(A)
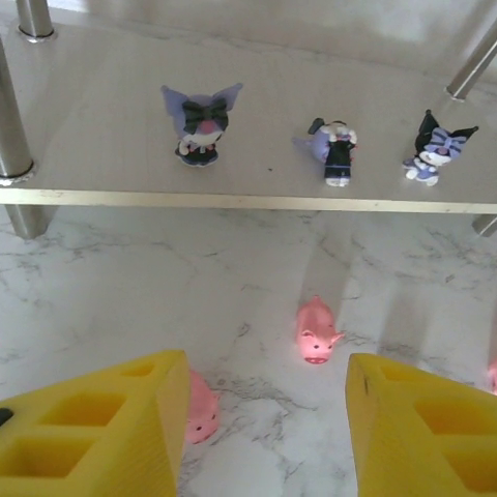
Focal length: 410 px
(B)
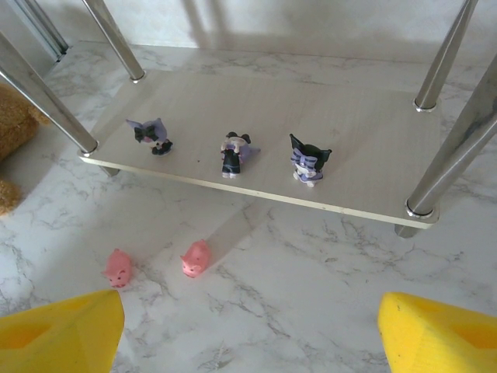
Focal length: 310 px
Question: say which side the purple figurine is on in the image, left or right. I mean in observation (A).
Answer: Right

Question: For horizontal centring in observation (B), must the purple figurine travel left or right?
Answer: Right

